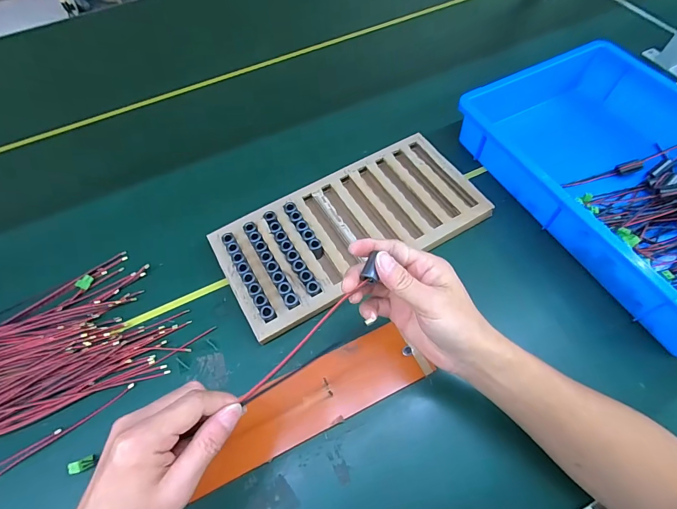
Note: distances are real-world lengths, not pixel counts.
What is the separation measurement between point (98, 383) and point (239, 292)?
187 millimetres

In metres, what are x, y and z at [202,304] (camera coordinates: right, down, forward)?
(-0.176, 0.065, 0.466)

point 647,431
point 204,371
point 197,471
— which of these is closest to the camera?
point 197,471

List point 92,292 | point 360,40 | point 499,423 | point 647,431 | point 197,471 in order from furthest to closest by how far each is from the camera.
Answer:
point 360,40 → point 92,292 → point 499,423 → point 647,431 → point 197,471

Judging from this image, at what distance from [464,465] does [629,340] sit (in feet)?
0.79

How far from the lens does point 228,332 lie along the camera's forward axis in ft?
1.47

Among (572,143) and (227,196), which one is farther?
(572,143)

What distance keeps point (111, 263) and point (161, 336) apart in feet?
0.47

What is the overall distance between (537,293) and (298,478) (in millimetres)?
355

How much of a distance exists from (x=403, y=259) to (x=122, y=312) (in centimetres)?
36.8

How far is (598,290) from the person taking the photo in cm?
44.4

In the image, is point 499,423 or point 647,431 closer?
point 647,431

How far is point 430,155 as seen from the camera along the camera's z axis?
0.54 metres

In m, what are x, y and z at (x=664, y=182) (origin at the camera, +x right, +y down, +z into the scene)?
(0.432, -0.096, 0.476)

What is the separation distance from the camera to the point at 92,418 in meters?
0.40

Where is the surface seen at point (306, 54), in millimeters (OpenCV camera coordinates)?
(-72, -446, 802)

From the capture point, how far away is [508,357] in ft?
1.02

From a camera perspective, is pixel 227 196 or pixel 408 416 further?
pixel 227 196

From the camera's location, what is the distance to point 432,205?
49.6 cm

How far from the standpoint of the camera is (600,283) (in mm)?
444

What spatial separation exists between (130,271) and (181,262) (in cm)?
7.2

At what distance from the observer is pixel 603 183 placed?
0.52 meters

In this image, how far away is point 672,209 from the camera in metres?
0.46
